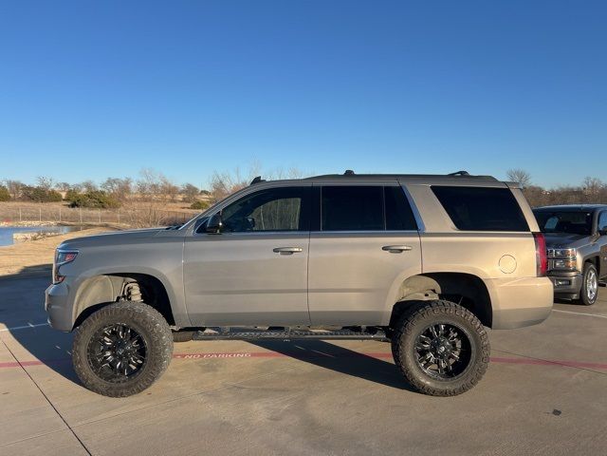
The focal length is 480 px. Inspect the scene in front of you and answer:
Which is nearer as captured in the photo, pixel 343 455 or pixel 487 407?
pixel 343 455

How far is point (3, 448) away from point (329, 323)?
2.82m

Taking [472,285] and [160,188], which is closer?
[472,285]

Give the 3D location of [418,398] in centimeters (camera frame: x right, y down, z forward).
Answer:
(107, 158, 450)

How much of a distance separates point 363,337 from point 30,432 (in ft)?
9.72

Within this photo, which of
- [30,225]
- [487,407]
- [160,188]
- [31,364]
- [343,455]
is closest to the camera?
[343,455]

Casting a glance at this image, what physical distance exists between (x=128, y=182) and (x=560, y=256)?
25.5 metres

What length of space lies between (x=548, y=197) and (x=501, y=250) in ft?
110

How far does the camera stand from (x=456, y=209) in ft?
15.9

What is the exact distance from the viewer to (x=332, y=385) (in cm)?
484

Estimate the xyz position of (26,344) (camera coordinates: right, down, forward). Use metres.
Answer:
(-3.71, 1.55, 6.47)

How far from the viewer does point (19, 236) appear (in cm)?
2770

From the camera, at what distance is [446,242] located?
461 cm

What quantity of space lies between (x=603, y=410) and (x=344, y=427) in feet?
7.45

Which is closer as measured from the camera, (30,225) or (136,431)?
(136,431)

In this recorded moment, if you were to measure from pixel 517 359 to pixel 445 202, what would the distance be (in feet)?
7.31

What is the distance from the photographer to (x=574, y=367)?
5.34 meters

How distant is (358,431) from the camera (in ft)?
12.5

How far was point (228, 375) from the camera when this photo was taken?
5.20 meters

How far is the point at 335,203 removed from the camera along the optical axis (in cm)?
484

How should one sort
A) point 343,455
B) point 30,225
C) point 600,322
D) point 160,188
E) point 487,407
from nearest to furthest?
point 343,455 → point 487,407 → point 600,322 → point 160,188 → point 30,225

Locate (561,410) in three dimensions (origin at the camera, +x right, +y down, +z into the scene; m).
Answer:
(2.24, 1.58, 4.19)

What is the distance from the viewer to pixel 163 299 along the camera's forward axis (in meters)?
5.08
